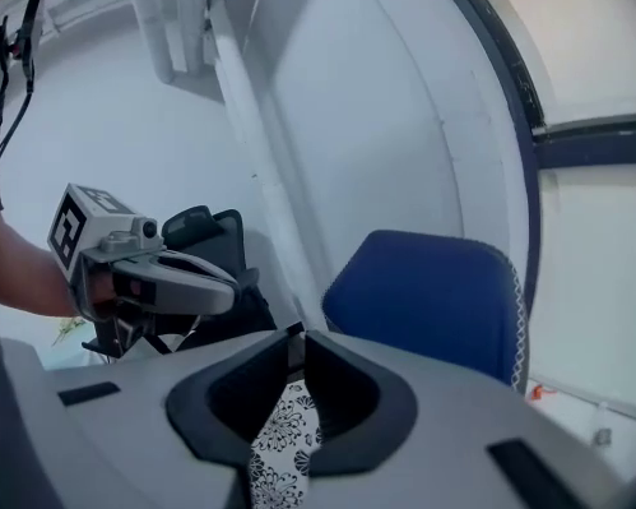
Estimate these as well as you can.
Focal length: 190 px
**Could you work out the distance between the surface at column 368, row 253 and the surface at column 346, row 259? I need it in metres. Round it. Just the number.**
0.48

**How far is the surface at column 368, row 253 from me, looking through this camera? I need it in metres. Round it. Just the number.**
0.41

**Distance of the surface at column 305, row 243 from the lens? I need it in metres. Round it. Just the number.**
1.03

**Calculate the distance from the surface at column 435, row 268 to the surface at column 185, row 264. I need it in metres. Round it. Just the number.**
0.32

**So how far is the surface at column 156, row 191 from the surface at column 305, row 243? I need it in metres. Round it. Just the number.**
0.95

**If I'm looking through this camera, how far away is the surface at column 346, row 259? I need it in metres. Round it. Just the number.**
0.89

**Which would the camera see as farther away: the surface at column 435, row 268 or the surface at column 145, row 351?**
surface at column 145, row 351

